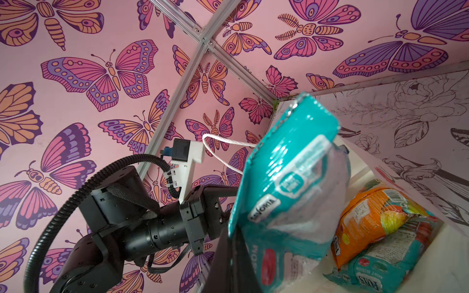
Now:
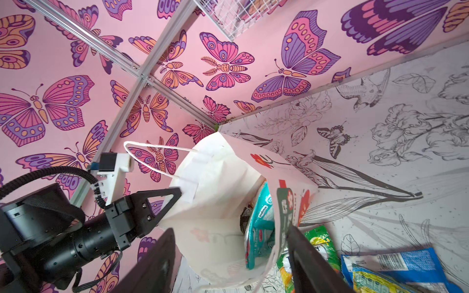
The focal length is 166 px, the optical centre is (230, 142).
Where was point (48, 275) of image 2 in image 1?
[129, 256]
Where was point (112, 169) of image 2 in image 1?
[185, 159]
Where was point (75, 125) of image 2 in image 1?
[142, 94]
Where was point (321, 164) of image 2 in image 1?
[452, 186]
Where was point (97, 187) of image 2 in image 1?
[169, 176]
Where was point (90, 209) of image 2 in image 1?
[154, 175]
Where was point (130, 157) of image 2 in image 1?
[202, 146]
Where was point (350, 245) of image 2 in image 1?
out of view
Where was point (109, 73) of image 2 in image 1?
[171, 37]
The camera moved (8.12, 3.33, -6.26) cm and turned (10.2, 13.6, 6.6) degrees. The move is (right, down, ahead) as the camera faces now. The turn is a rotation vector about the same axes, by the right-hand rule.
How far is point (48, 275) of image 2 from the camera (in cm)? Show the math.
In image 1: (129, 256)
Lens distortion: small, but non-square pixels can throw off triangulation
Depth by eye ~ 22.4 cm
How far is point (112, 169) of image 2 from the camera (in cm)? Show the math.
In image 1: (185, 159)
Lens distortion: small
Without the rotation = (185, 159) rotated by (-10.2, -13.6, -6.6) degrees = (140, 202)
Shift in y = 202 - 169 = 33 px
Pixels from centre = 202 - 142 = 60 px
Depth = (focal length * move down - pixels from centre * move ahead) / shift = (166 * 3.33 - 60 * (-6.26)) / 33 = (552.78 - (-375.6)) / 33 = 928.38 / 33 = 28.1 cm
